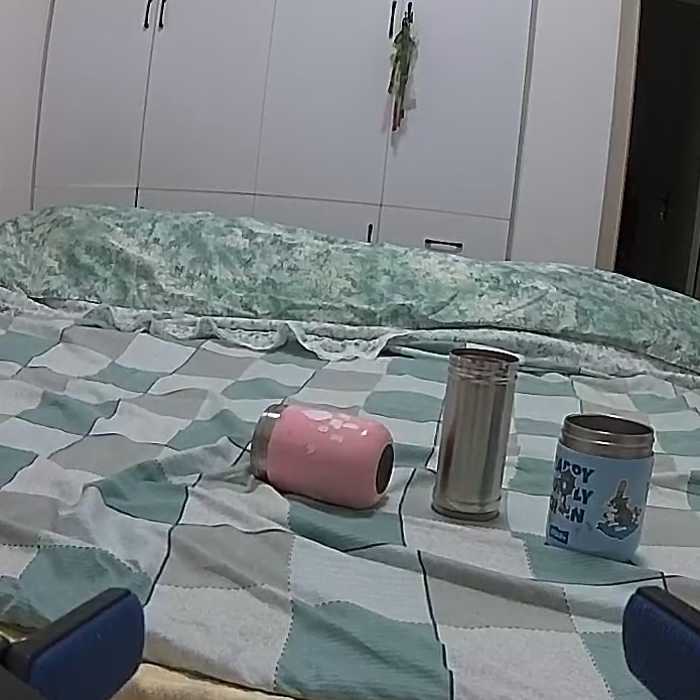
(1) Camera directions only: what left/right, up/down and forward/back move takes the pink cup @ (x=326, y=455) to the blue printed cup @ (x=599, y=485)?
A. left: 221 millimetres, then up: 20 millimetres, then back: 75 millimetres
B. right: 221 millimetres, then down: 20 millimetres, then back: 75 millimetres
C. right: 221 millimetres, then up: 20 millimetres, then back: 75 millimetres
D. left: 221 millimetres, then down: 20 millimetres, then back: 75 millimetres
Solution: B
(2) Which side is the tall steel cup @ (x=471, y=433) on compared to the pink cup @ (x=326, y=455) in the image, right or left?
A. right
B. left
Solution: A
